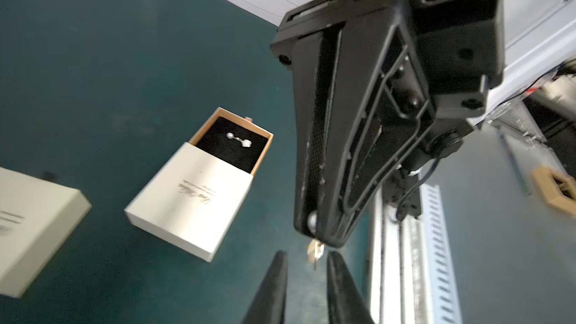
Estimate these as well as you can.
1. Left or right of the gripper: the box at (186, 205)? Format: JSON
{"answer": "left"}
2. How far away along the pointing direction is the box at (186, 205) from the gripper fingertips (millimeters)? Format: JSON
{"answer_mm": 119}
